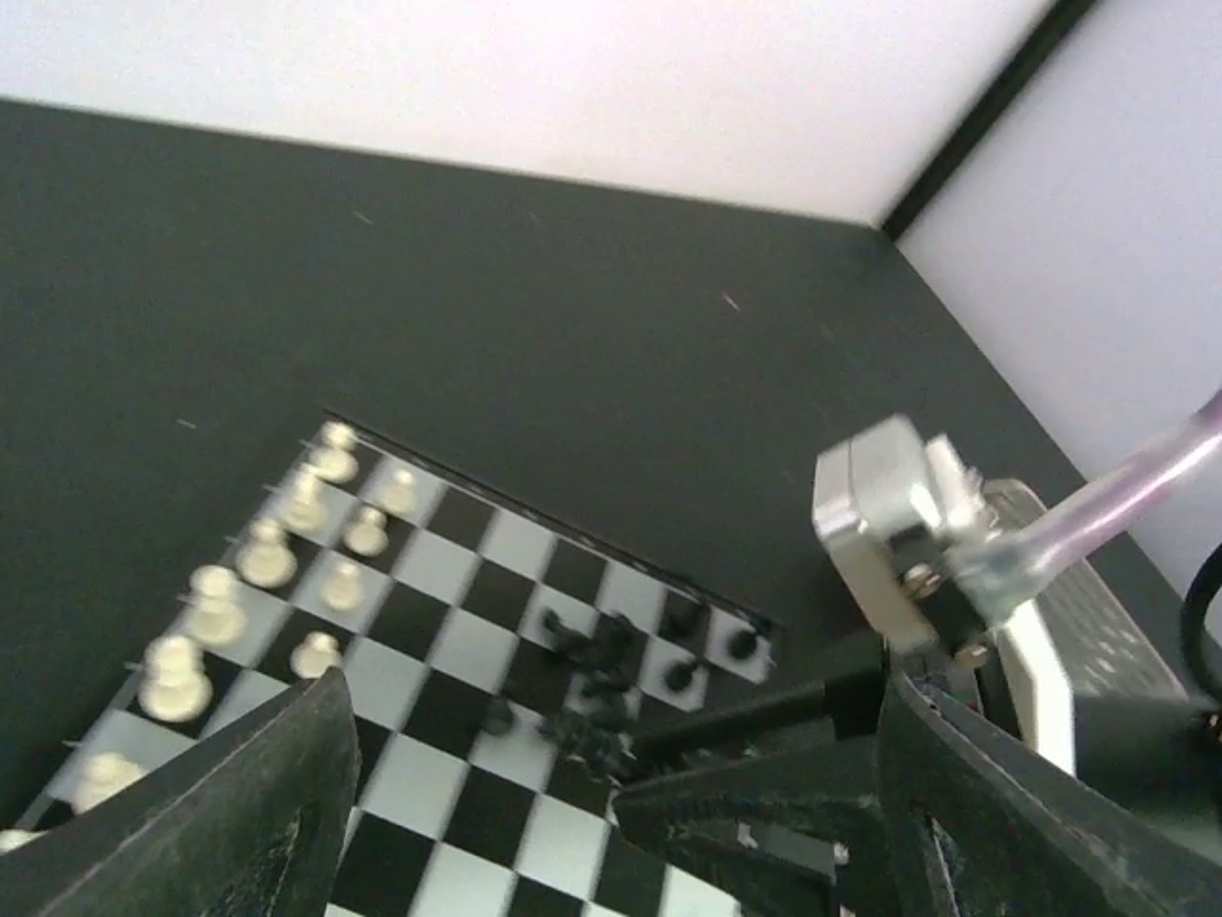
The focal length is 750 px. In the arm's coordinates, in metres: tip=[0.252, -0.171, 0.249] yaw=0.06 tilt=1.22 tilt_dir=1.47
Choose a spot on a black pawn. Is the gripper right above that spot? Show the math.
Black pawn: pixel (739, 648)
Where the gripper would land: below the image
Offset right in the image ≈ 0.161 m
Offset up in the image ≈ 0.152 m
Image right, in the arm's axes = (cos(yaw), sin(yaw)) = (cos(0.06), sin(0.06)) = (0.998, 0.060)
Image up, in the arm's axes = (-sin(yaw), cos(yaw)) = (-0.060, 0.998)
Move = offset right × image right + offset up × image up = 0.161 × (0.998, 0.060) + 0.152 × (-0.060, 0.998) = (0.152, 0.161) m
New position = tip + move = (0.252, -0.171) + (0.152, 0.161) = (0.404, -0.010) m
Distance to move = √(0.152² + 0.161²) = 0.221 m
Lined up (within 0.02 m)? 0.221 ≥ 0.02, so no
